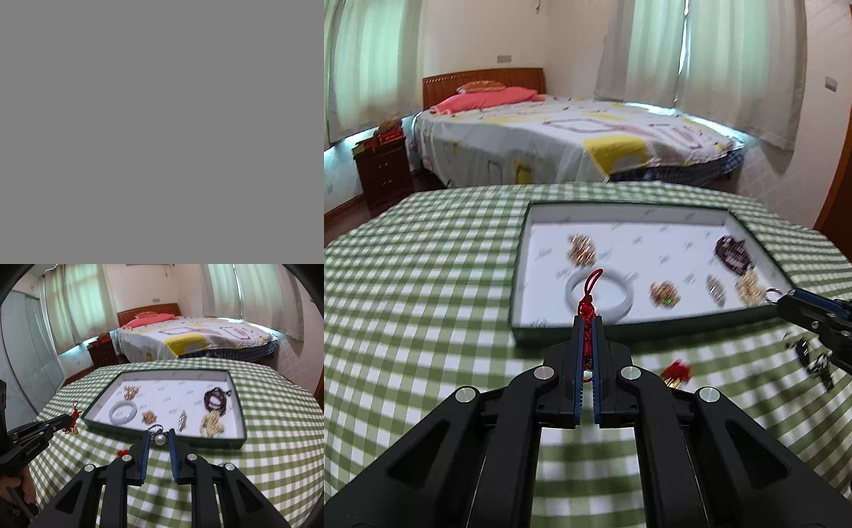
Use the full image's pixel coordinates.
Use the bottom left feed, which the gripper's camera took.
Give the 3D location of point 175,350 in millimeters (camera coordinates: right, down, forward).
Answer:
(77, -237, 522)

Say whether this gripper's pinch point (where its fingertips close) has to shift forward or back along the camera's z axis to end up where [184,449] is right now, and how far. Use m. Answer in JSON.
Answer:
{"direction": "back", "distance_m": 0.041}

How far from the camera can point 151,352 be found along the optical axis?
67.2 centimetres

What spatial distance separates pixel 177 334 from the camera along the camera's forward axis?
59.5 centimetres

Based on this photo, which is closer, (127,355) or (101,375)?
(101,375)

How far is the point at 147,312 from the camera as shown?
1.82 m

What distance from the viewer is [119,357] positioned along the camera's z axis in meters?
2.36

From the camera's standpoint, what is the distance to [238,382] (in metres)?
0.29

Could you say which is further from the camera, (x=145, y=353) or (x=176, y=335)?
(x=145, y=353)

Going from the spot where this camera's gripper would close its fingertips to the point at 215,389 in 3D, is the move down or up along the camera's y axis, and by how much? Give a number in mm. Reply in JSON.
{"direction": "up", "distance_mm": 70}

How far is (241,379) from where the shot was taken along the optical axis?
297 millimetres

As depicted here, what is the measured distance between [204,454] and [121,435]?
0.521 feet

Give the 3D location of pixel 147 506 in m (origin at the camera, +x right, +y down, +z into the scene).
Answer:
(-0.016, 0.144, 0.129)

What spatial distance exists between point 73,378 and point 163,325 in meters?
2.15

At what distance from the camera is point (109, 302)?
1.61m

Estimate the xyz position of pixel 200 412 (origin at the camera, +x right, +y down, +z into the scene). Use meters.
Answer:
(0.085, 0.019, 0.244)

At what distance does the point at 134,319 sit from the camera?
1.87 metres

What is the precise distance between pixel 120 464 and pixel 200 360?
0.50 m

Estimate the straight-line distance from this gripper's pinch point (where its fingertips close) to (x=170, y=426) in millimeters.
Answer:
106

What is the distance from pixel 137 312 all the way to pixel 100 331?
0.82 meters

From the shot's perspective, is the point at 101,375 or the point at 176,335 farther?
the point at 176,335

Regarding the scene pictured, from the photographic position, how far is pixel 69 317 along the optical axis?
4.587 feet

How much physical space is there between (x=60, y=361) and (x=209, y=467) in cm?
288.8

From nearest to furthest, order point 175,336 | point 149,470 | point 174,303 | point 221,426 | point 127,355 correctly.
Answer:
point 149,470 → point 221,426 → point 175,336 → point 127,355 → point 174,303

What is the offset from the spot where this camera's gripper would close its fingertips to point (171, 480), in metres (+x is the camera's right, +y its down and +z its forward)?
(0.018, 0.077, 0.027)

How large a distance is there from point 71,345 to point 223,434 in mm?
2594

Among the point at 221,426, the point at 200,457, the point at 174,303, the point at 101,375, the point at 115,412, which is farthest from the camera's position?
the point at 174,303
